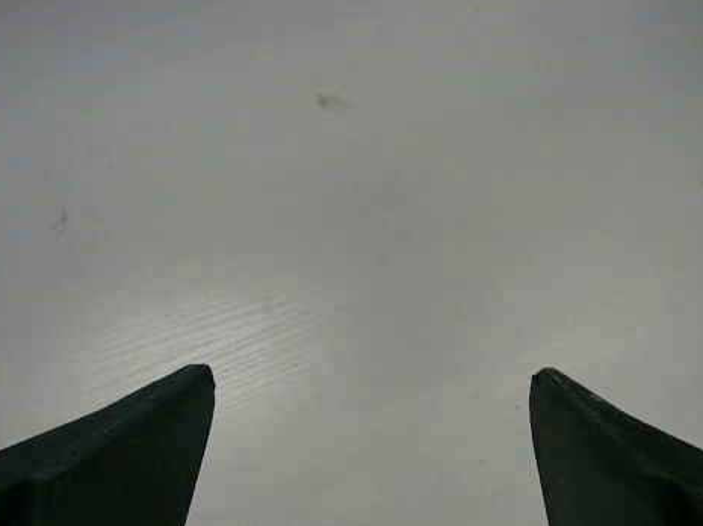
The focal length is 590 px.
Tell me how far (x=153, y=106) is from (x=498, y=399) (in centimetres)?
30.6

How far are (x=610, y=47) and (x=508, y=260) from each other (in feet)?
0.647

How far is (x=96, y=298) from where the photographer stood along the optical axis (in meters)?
0.376

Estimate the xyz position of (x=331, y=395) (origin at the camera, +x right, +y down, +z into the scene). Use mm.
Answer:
(-12, 80, 353)

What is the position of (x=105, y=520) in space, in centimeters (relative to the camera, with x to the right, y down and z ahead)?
(-4.0, 4.2, 9.5)

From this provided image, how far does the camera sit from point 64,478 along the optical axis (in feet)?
0.278

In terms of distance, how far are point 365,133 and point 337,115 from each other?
0.94 inches

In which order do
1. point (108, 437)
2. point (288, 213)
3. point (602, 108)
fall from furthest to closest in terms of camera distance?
point (602, 108) → point (288, 213) → point (108, 437)

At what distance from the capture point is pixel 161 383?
0.131 metres

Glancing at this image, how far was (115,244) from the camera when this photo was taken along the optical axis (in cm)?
39.0

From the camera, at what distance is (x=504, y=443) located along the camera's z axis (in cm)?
34.1

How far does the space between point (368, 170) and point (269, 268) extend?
0.095m

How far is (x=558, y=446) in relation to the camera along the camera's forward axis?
116mm

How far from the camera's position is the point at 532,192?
0.403 m

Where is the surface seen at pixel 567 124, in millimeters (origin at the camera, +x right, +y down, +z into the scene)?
(155, -99, 422)

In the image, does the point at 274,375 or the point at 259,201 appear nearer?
the point at 274,375

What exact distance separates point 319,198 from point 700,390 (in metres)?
0.274

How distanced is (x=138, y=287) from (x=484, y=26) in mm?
314

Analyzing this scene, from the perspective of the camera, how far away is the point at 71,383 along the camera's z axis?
0.357 metres

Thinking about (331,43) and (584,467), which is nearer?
(584,467)

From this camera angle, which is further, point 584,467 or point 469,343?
point 469,343

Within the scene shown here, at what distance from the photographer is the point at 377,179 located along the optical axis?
406 millimetres

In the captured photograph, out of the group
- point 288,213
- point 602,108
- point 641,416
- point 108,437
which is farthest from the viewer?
point 602,108
